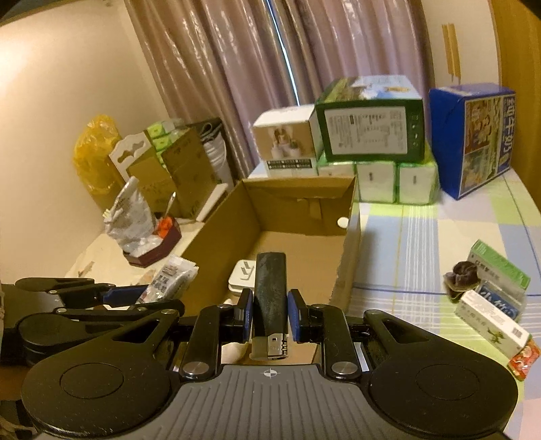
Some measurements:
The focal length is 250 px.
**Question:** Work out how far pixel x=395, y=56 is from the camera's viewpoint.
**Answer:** Maybe 1.02m.

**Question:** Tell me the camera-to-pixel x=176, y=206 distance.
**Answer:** It's 1.22m away.

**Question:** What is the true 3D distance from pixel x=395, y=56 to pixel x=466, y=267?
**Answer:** About 1.32m.

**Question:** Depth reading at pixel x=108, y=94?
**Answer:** Depth: 1.31m.

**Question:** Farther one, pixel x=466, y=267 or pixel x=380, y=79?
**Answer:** The farther one is pixel x=380, y=79.

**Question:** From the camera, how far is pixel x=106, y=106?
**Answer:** Roughly 1.32m.

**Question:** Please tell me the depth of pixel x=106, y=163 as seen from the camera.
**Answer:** Depth: 1.21m.

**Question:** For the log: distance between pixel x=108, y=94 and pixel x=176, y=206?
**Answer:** About 1.07m.

